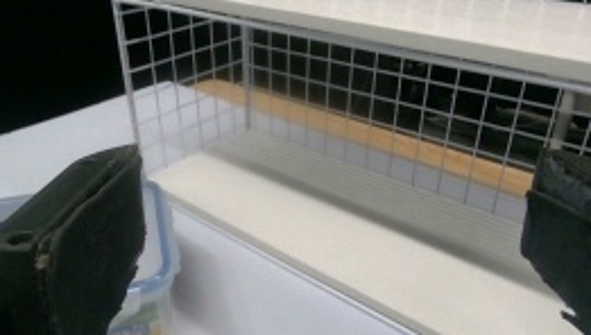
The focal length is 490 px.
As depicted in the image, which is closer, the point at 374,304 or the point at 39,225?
the point at 39,225

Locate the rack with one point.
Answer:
(438,107)

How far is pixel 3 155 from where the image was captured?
53.7 centimetres

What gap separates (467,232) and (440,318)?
0.11 metres

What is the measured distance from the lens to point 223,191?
1.520ft

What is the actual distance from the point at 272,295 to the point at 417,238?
128mm

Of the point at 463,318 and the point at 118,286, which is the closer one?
the point at 118,286

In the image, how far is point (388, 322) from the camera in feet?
1.11

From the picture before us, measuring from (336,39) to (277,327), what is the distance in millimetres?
193

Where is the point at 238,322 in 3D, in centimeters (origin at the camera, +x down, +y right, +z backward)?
(10.6, -3.9, -33.9)

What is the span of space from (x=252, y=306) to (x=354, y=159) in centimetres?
22.9

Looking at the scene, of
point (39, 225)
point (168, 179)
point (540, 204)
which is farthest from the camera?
point (168, 179)

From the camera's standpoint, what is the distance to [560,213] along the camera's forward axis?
8.6cm

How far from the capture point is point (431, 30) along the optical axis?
0.26m

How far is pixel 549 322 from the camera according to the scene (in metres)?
0.33

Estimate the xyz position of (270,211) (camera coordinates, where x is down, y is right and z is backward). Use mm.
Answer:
(39, -22, -435)

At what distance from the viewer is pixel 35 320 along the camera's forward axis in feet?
0.21

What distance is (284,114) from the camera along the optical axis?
635 mm
